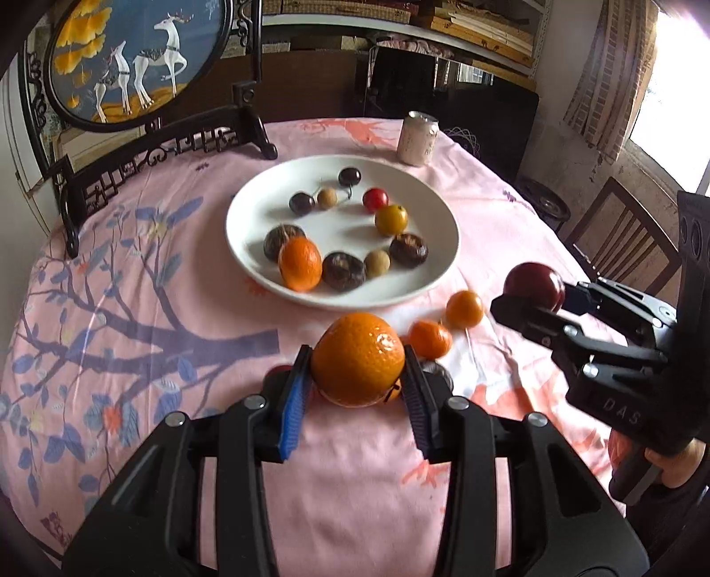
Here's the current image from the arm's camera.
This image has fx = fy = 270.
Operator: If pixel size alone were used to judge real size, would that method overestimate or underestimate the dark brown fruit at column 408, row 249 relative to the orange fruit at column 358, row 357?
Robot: underestimate
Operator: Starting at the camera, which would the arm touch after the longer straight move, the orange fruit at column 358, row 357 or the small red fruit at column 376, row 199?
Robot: the small red fruit
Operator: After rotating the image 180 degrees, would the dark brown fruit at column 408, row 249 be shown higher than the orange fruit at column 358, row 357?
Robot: no
